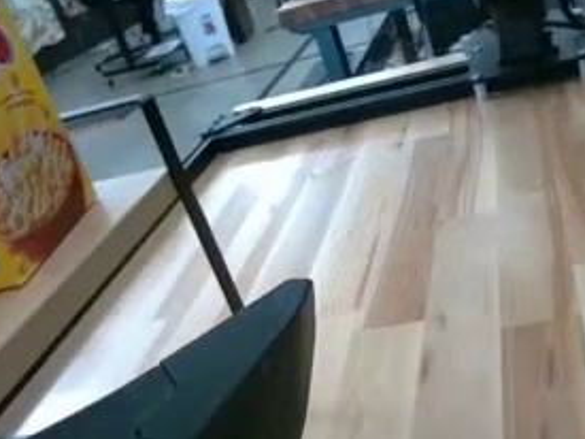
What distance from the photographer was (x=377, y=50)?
2.574 metres

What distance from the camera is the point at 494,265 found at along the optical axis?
422 millimetres

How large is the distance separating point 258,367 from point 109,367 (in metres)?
0.425

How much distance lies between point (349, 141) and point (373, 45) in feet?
5.912

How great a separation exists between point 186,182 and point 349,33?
79.09 inches

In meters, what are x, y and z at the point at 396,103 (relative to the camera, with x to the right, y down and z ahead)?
(0.115, -0.126, 0.740)

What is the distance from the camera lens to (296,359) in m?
0.094

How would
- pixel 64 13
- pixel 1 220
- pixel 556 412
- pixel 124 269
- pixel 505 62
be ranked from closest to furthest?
pixel 1 220 → pixel 556 412 → pixel 124 269 → pixel 505 62 → pixel 64 13

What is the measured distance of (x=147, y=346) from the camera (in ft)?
1.602

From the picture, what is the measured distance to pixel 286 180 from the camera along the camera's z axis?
0.676 meters

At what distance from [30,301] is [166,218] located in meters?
0.459

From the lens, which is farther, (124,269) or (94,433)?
(124,269)

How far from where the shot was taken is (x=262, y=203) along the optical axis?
2.122ft

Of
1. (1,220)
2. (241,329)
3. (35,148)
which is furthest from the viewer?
(35,148)

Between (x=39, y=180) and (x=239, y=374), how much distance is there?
211 millimetres

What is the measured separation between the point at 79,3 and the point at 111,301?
5851 millimetres

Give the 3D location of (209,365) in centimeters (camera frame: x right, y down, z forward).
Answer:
(-0.9, 1.6, 7.8)

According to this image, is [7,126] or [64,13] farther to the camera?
[64,13]

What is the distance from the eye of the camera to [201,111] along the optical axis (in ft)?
16.054

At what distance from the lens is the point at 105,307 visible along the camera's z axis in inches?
22.13

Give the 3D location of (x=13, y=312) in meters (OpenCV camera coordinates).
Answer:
(-0.084, 0.028, 0.229)

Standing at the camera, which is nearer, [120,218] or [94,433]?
[94,433]

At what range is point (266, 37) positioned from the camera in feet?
19.758
